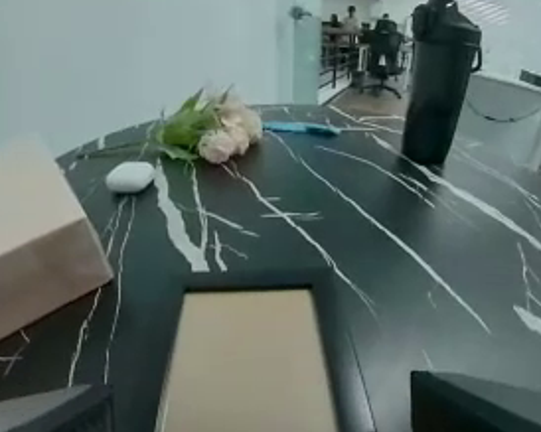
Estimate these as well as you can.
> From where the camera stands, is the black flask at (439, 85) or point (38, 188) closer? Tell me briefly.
Point (38, 188), it seems.
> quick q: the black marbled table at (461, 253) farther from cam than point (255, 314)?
yes
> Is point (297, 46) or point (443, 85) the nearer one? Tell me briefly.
Should be point (443, 85).
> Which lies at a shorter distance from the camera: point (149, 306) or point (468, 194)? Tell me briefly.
It's point (149, 306).
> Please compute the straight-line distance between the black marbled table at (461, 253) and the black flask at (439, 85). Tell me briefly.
Estimated: 0.230 m.
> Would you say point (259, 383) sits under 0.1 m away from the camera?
no
